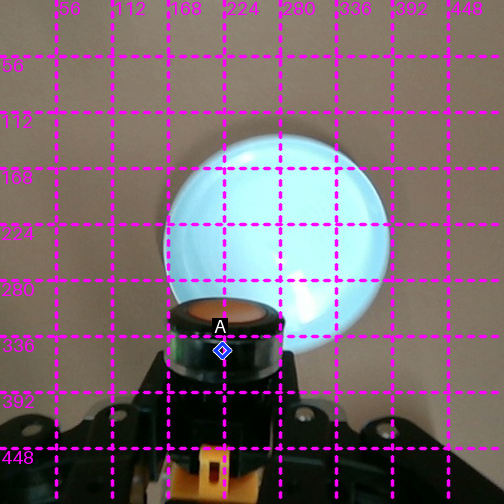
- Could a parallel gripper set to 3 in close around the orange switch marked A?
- yes
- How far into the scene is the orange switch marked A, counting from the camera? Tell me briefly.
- Roughly 5.2 in.
